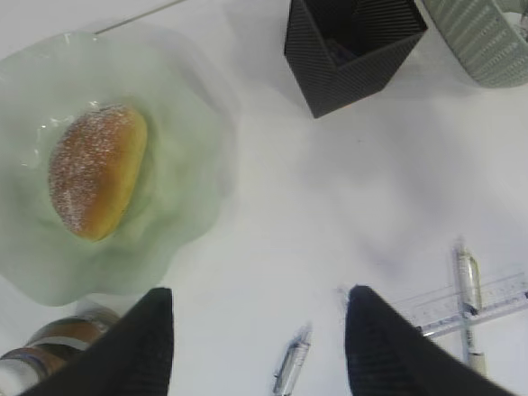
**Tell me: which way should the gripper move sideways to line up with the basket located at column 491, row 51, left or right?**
right

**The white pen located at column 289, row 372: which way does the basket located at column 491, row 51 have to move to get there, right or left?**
left

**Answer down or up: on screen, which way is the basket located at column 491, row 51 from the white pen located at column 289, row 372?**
up

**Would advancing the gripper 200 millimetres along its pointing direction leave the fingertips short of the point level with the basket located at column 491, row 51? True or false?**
true

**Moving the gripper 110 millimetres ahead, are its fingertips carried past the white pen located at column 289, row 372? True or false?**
false

